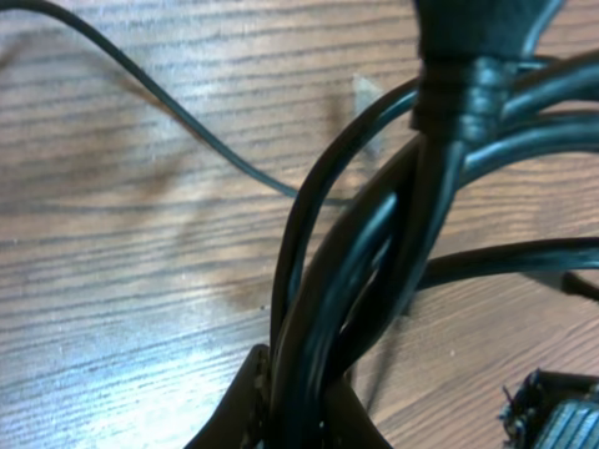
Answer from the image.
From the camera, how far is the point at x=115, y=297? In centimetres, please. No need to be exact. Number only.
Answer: 18
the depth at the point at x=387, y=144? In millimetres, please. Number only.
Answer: 228
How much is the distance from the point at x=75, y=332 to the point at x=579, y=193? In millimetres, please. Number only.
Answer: 355
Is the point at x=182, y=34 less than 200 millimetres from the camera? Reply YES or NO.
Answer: YES
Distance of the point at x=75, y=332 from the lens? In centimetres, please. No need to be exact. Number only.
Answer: 17
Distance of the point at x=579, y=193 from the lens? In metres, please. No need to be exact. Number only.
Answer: 0.32
